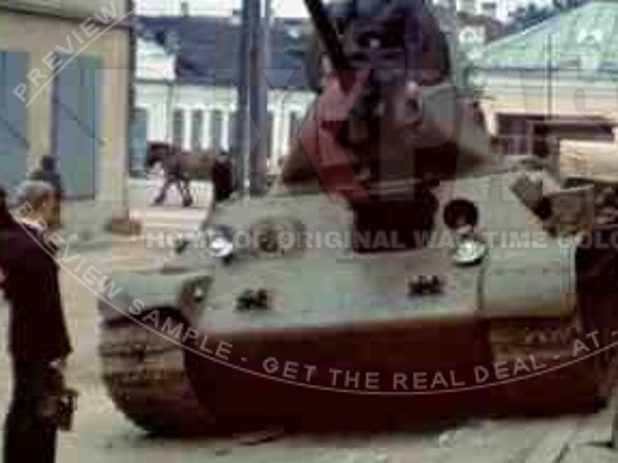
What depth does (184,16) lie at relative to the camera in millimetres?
49344

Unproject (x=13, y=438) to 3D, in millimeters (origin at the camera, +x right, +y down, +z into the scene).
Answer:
(-1415, 991, 8601)

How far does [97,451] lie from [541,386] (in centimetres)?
255

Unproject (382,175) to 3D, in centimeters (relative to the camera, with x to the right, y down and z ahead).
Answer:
(46, -35, 1103)

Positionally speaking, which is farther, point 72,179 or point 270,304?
point 72,179

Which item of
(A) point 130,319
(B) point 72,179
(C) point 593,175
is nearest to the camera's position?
(A) point 130,319

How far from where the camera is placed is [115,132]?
26459 millimetres

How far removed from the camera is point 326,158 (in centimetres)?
1127

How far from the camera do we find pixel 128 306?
9927mm

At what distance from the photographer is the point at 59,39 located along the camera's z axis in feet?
81.3

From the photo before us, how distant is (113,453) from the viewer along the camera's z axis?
398 inches

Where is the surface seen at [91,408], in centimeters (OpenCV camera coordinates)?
(-145, 118, 1193)

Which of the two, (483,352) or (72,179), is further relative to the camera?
(72,179)

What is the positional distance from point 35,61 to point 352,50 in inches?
524

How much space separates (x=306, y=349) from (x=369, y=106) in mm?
1814

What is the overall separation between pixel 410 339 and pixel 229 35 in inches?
1516

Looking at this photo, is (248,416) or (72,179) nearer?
(248,416)

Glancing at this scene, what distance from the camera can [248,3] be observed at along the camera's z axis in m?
26.1

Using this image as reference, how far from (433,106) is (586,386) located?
2.18 meters

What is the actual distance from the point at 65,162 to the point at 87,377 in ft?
38.6

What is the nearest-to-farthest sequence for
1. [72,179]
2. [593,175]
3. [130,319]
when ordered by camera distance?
[130,319]
[72,179]
[593,175]

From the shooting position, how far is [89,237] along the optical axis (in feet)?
84.4

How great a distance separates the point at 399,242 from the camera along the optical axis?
35.8 feet
